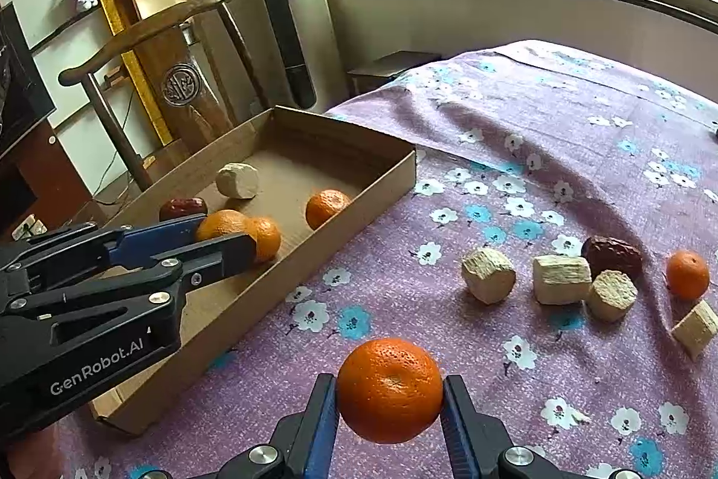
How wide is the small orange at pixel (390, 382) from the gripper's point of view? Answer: 1.3 in.
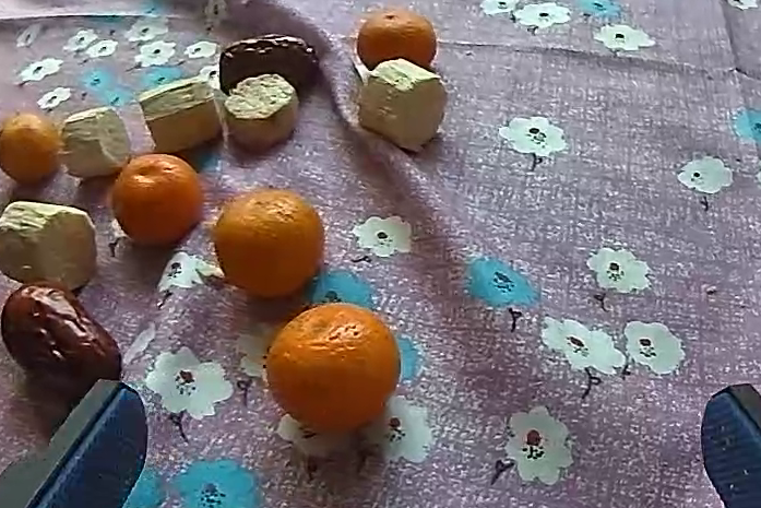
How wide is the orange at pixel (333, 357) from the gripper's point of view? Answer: 1.4 in.
